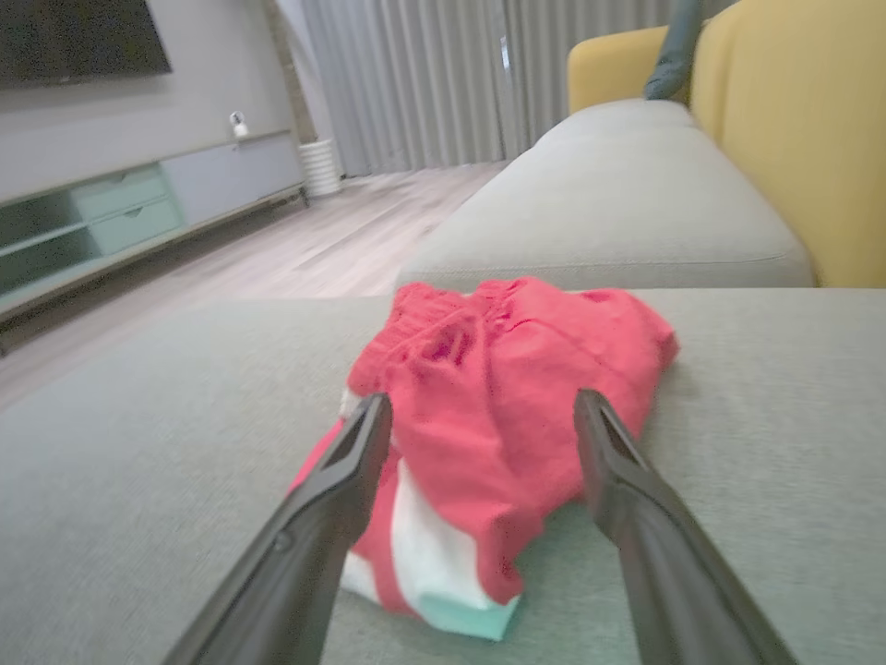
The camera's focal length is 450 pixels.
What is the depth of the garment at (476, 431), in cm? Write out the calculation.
True span ≈ 15.9 cm
Edge pixels: (375, 601), (560, 291)
Span in the image = √((560 - 375)² + (601 - 291)²) = 361 px
Distance = focal length · true span / span in the image = 450 · 15.9 / 361 = 19.8 cm
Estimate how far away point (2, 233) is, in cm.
161.7
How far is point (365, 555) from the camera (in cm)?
17.6
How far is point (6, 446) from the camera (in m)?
0.335
